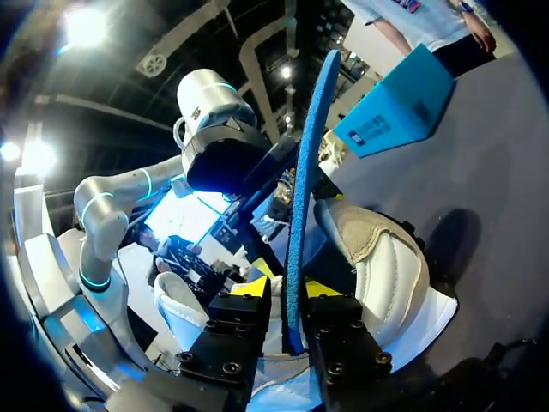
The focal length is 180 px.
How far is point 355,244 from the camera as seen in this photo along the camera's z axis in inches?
3.60

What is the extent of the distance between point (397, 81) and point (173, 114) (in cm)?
618.5

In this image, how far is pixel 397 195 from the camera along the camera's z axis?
247 mm

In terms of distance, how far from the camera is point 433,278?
0.353 feet

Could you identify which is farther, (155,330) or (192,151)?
(155,330)

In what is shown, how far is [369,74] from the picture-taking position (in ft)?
15.823

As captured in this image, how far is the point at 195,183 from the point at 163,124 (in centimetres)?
611.3

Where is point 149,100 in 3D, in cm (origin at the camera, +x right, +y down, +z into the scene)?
(-371.3, -298.8, 313.3)

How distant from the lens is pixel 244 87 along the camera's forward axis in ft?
18.031

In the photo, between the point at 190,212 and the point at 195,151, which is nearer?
the point at 195,151

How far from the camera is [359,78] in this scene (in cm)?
525.8

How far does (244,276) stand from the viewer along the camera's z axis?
3.813 meters

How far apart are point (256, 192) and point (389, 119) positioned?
328 mm

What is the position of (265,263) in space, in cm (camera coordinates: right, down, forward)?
(-2.3, 5.8, 19.3)

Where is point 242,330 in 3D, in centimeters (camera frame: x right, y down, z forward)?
(-1.9, 5.2, 6.4)

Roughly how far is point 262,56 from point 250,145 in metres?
7.028

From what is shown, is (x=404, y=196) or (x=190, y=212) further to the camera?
(x=190, y=212)

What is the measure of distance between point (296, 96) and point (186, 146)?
850.0 centimetres

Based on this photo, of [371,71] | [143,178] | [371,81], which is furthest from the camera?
[371,81]

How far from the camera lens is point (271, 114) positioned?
717.3 centimetres

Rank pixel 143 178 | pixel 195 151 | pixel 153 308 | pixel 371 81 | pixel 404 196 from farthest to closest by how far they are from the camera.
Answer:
pixel 371 81 → pixel 153 308 → pixel 143 178 → pixel 404 196 → pixel 195 151

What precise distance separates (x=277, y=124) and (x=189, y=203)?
682.7 cm

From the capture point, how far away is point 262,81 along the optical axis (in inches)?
223.61
